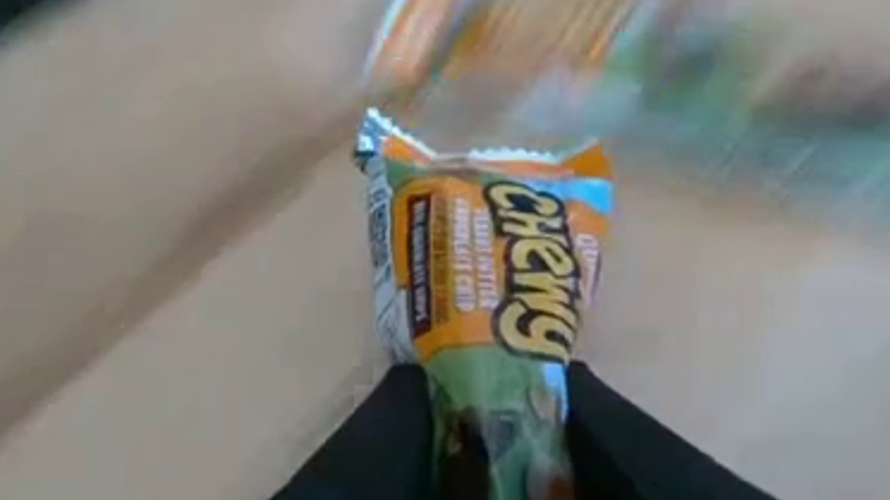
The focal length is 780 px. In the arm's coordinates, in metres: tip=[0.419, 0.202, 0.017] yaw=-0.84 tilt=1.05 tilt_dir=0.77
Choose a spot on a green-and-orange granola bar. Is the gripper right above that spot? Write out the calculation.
Green-and-orange granola bar: pixel (494, 297)
Spot straight below the gripper: (481, 396)
Error right in the picture ≈ 0.001 m
Error up in the picture ≈ 0.004 m
Picture right, in the arm's axes = (cos(yaw), sin(yaw)) = (cos(-0.84), sin(-0.84)) = (0.667, -0.745)
Picture up, in the arm's axes = (-sin(yaw), cos(yaw)) = (0.745, 0.667)
Move = error right × picture right + error up × picture up = 0.001 × (0.667, -0.745) + 0.004 × (0.745, 0.667) = (0.004, 0.002) m
New position = tip + move = (0.419, 0.202) + (0.004, 0.002) = (0.423, 0.204) m
Length of the move = √(0.004² + 0.002²) = 0.004 m
Lined up (within 0.02 m)? 0.004 < 0.02, so yes
